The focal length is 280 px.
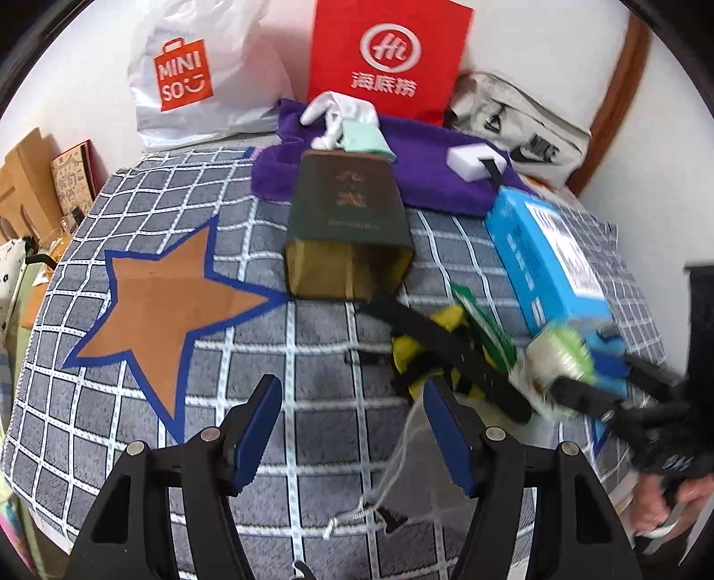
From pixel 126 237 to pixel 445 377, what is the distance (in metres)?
0.315

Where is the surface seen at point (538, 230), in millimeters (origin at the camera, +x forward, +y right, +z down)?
(207, 175, -75)

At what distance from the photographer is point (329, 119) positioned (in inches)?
12.31

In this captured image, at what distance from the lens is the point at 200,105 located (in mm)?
240

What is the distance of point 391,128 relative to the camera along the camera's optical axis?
0.361m

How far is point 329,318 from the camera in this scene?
0.193 meters

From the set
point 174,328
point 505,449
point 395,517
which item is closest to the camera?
point 505,449

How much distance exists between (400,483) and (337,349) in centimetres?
9.7

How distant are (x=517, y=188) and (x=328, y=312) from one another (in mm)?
331

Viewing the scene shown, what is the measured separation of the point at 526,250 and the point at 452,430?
0.208 meters

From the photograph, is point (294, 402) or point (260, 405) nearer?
point (260, 405)

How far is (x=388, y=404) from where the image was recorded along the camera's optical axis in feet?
0.540

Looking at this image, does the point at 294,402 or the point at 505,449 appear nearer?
the point at 505,449

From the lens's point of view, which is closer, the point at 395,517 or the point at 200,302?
the point at 395,517

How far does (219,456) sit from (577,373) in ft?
0.558

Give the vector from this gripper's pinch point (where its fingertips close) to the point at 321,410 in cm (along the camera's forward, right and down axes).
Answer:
(2.6, -1.9, 2.5)

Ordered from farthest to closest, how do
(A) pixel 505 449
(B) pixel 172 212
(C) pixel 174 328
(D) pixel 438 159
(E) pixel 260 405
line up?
1. (D) pixel 438 159
2. (B) pixel 172 212
3. (C) pixel 174 328
4. (E) pixel 260 405
5. (A) pixel 505 449

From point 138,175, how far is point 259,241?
244 mm

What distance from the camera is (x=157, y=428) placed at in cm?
13.1

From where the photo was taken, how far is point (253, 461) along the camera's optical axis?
74mm

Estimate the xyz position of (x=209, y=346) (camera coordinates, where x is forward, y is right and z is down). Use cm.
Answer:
(16.6, -9.6, 2.5)

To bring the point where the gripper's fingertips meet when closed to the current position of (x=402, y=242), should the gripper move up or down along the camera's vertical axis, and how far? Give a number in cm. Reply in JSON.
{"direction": "up", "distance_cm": 7.4}

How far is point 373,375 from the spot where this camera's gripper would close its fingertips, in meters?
0.046

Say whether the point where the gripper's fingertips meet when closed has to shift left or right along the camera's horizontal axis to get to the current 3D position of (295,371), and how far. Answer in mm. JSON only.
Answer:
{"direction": "left", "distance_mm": 36}

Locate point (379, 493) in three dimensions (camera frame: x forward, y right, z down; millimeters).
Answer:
(135, 16, 108)

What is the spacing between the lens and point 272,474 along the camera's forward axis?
0.437 feet

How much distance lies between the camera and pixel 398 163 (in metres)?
0.324
